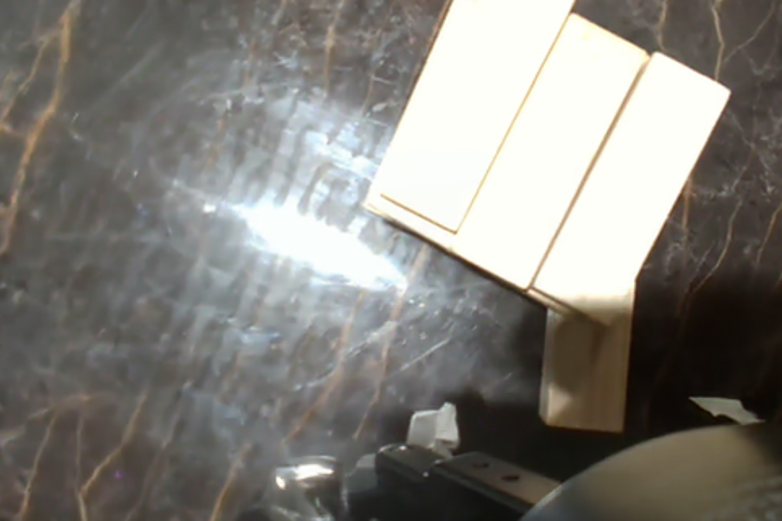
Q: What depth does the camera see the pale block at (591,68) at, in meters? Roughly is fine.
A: 0.21 m
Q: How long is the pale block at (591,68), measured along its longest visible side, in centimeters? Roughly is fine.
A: 8 cm
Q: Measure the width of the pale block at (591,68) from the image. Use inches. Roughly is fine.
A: 1 in
